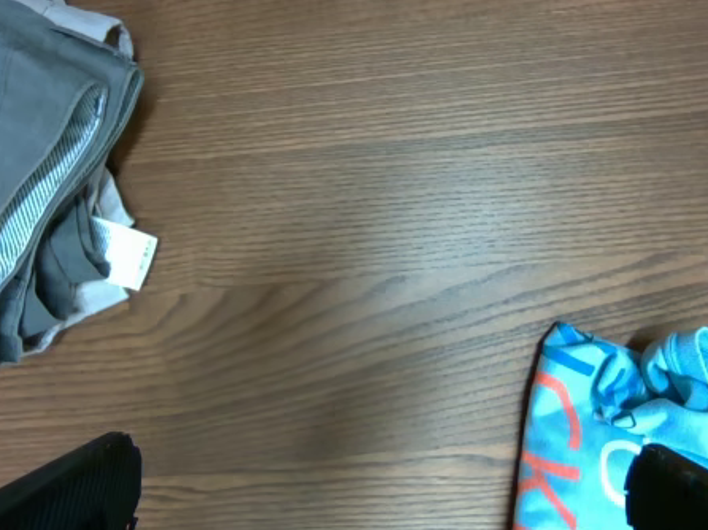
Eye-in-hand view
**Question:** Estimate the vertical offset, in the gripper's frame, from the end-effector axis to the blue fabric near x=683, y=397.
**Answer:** The gripper should go 12.8 cm down.

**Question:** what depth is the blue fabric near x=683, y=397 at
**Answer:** Around 31.0 cm.

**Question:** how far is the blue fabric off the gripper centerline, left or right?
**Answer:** Maybe 18.0 cm to the right.

